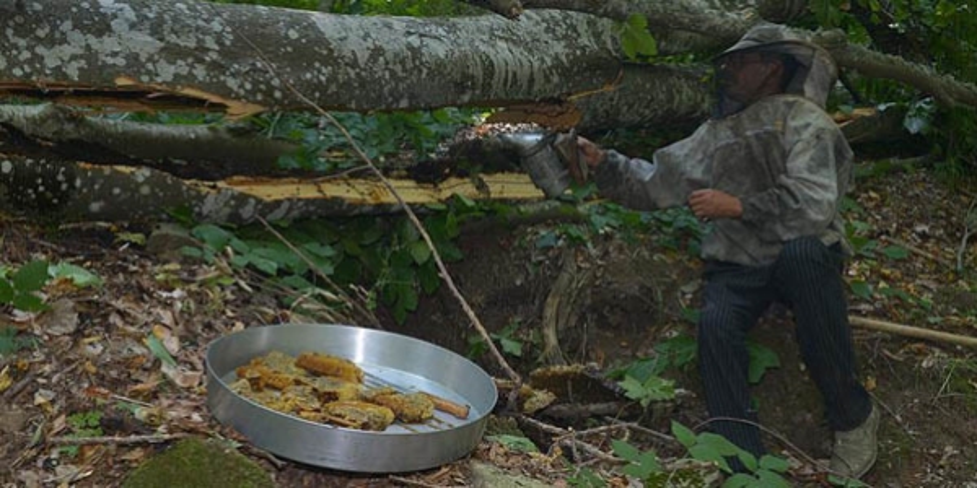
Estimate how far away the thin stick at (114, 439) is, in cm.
282.0
